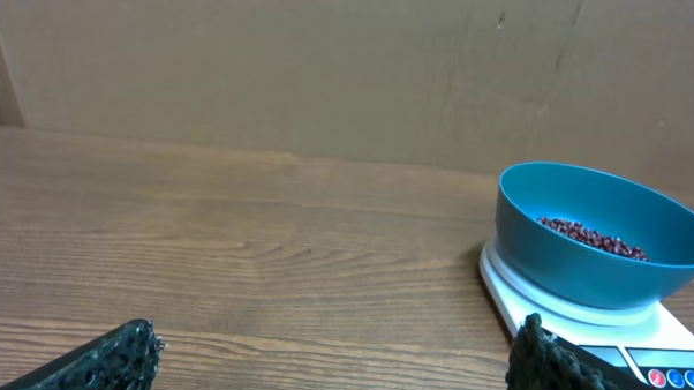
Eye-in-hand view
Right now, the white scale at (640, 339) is 32.8 centimetres from the gripper tips.
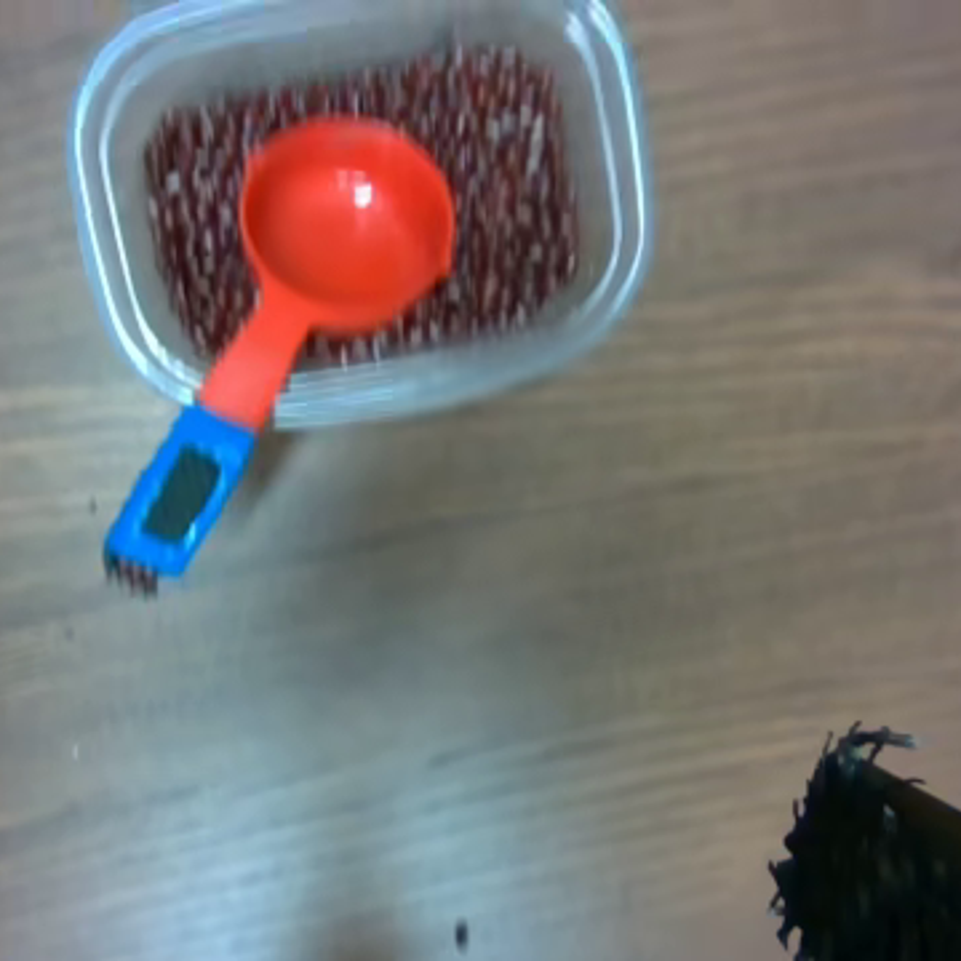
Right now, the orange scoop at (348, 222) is 21.4 centimetres from the gripper tips.
